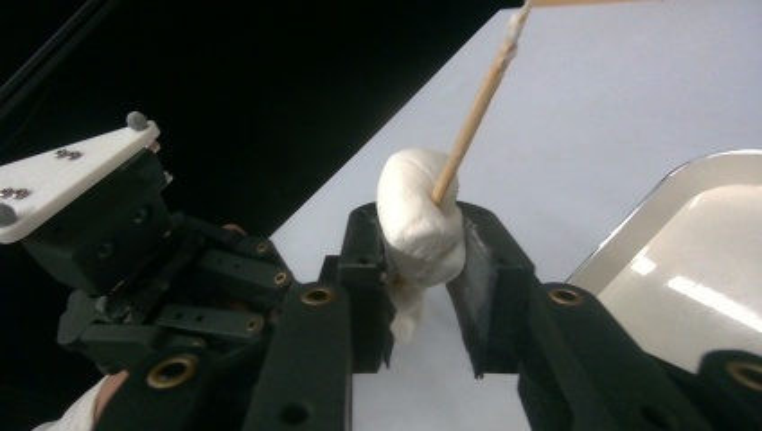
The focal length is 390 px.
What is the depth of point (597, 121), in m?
0.277
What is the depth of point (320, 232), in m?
0.414
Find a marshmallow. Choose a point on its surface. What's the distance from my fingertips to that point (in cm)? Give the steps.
Where the fingertips would meet: pixel (411, 238), depth ≈ 11.2 cm
Marshmallow: pixel (421, 227), depth ≈ 8.6 cm
Ahead = object depth - fingertip depth = 8.6 - 11.2 = -2.6 cm
Right of the fingertips ≈ 0.0 cm
Down from the fingertips ≈ -0.4 cm
Distance = sqrt(ahead^2 + right^2 + down^2) = sqrt((-2.6)^2 + 0.0^2 + (-0.4)^2) = 2.6 cm
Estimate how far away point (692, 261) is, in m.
0.185
